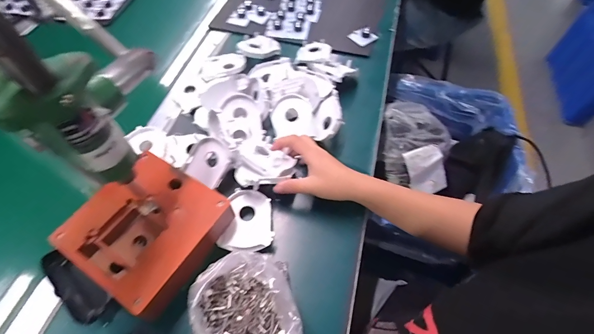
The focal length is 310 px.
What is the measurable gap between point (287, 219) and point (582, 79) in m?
1.246

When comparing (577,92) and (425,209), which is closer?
(425,209)

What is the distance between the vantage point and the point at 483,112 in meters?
0.745

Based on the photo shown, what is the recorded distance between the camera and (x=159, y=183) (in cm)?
38.9

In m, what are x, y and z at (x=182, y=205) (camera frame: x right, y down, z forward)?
(-0.139, 0.047, 0.375)

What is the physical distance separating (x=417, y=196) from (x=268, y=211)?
202mm

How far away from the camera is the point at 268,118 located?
1.632ft

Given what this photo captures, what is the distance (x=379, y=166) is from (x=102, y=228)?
47.9 cm

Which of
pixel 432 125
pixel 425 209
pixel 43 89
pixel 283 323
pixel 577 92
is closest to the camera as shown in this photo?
pixel 43 89

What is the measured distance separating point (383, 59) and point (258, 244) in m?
0.447

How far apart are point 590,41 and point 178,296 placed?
4.426ft

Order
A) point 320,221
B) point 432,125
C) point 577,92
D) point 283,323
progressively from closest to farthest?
point 283,323
point 320,221
point 432,125
point 577,92

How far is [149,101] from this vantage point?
847 millimetres

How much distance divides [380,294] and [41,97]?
53.4cm

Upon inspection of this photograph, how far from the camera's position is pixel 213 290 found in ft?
1.005

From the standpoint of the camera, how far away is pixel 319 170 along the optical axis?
1.356 ft

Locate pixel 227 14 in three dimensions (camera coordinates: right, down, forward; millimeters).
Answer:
(-153, -337, 672)

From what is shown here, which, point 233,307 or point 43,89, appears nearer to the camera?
point 43,89

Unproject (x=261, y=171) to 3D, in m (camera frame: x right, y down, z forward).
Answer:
(-0.049, 0.006, 0.425)

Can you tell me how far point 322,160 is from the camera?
0.419 m

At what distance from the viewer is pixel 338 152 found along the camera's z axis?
50.2 cm

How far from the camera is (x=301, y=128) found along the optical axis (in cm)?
50.1

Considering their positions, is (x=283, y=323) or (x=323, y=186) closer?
(x=283, y=323)
